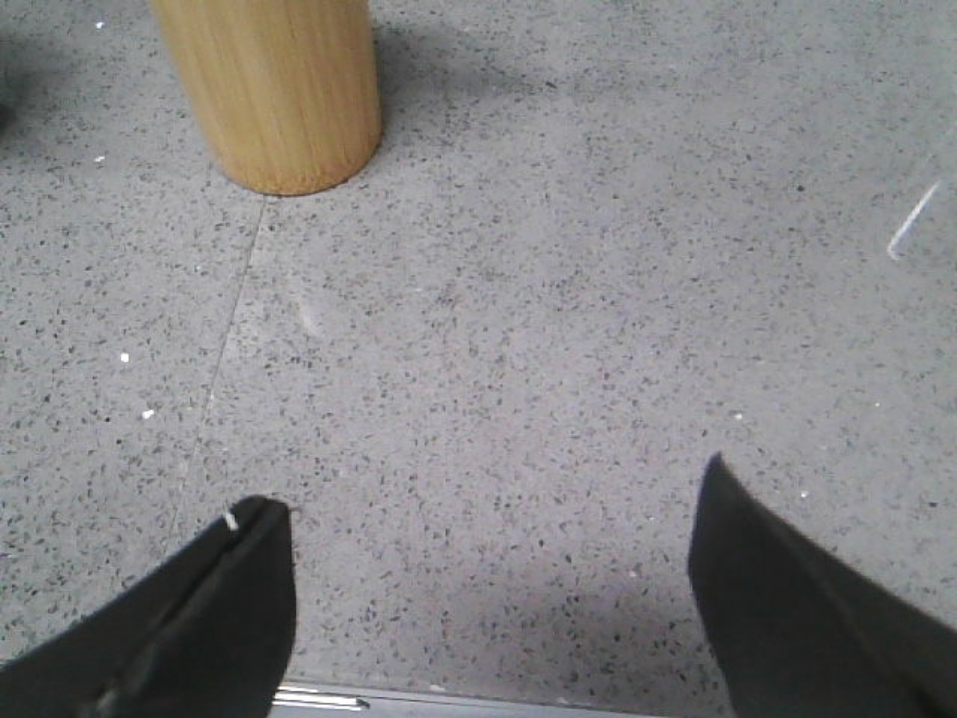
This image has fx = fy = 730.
can u tell if the bamboo cylinder is left or right of gripper Left.
how much up/down does the arm need to go, in the gripper frame, to face the bamboo cylinder straight on 2.7 inches up.
Along the tool's pointing axis, how far past the tip is the bamboo cylinder? ~7.6 inches.
